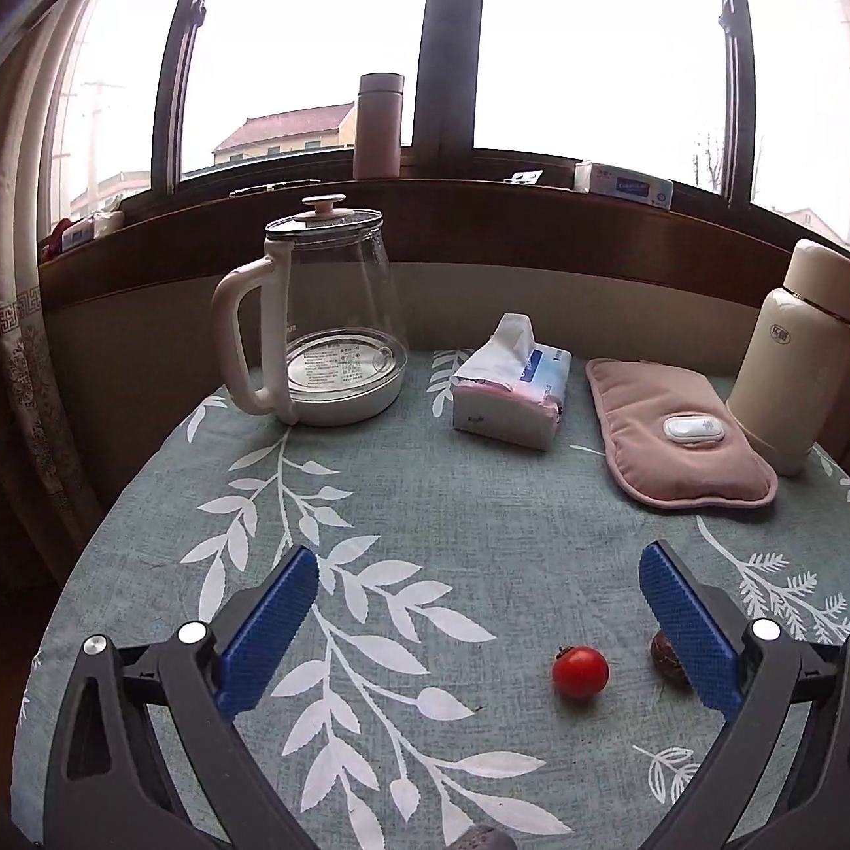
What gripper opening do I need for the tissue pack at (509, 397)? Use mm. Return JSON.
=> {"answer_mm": 96}
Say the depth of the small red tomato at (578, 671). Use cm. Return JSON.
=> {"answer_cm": 17.0}
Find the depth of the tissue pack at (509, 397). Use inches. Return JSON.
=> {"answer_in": 13.3}
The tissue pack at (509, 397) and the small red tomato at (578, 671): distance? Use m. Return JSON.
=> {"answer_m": 0.224}
